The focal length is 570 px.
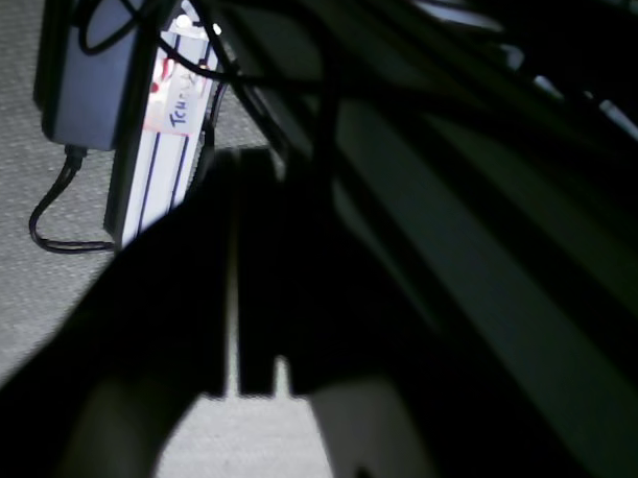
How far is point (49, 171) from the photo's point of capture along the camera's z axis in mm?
639

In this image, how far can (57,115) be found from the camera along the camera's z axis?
48.9 centimetres

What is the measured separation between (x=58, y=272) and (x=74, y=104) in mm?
308

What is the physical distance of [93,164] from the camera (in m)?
0.650

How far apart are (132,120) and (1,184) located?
8.55 inches

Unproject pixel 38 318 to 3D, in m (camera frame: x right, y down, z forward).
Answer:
(-0.387, 0.110, 0.745)

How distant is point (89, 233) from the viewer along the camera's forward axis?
698 millimetres

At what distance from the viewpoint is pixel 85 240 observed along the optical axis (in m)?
0.702

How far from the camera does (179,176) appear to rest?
23.15 inches

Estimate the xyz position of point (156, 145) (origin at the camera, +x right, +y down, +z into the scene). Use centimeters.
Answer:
(-16.4, -9.4, 55.8)

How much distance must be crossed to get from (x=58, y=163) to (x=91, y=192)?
0.052 metres

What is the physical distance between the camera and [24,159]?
62.1 centimetres

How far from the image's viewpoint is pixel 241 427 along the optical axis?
92.9cm

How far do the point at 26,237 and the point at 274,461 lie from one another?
0.592 meters

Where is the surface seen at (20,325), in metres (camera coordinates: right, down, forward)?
(-0.412, 0.119, 0.742)

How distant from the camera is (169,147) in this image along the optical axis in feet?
1.856
